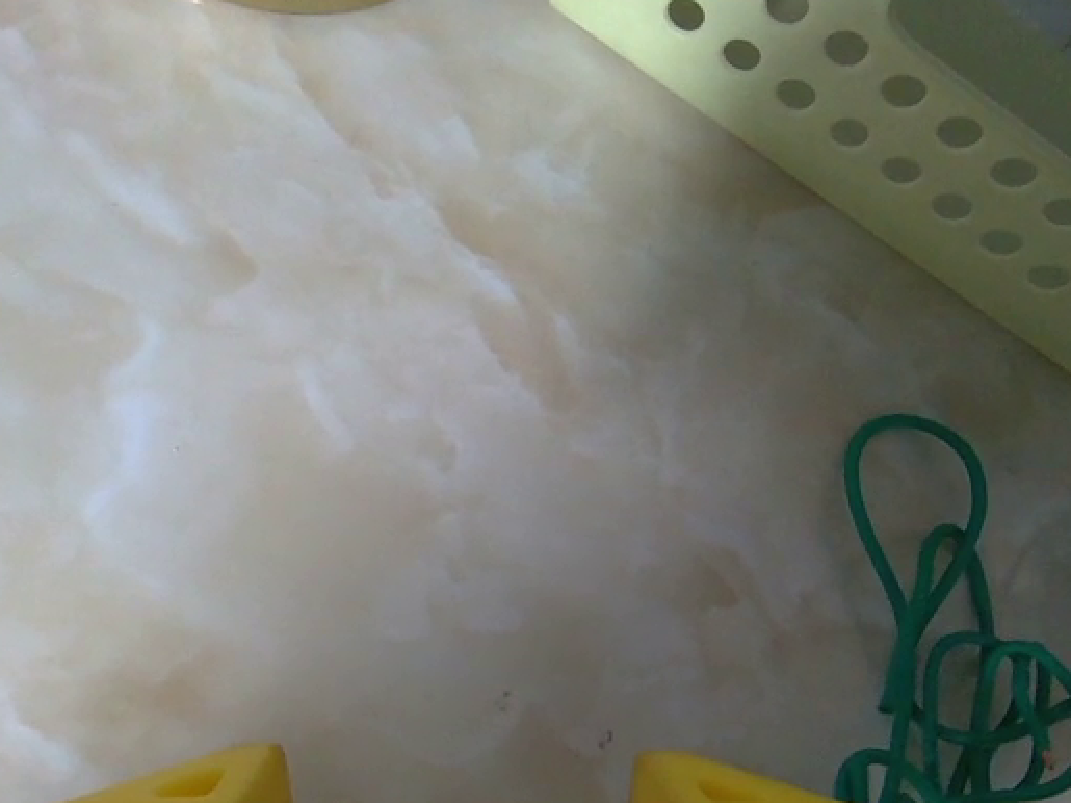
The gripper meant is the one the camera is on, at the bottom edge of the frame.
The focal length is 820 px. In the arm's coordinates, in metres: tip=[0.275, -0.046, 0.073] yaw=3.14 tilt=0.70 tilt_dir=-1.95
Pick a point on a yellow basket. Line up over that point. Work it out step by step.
Yellow basket: at (993, 177)
Where the gripper would land: (359, 735)
Error right in the picture ≈ 0.122 m
Error up in the picture ≈ 0.113 m
Picture right, in the arm's axes = (cos(yaw), sin(yaw)) = (cos(3.14), sin(3.14)) = (-1.000, 0.002)
Picture up, in the arm's axes = (-sin(yaw), cos(yaw)) = (-0.002, -1.000)
Move = error right · picture right + error up · picture up = 0.122 · (-1.000, 0.002) + 0.113 · (-0.002, -1.000) = (-0.122, -0.113) m
Target = tip + move = (0.275, -0.046) + (-0.122, -0.113) = (0.153, -0.159) m
Length of the move = √((-0.122)² + (-0.113)²) = 0.166 m
Lined up before moving (within 0.02 m)? 0.166 ≥ 0.02, so no
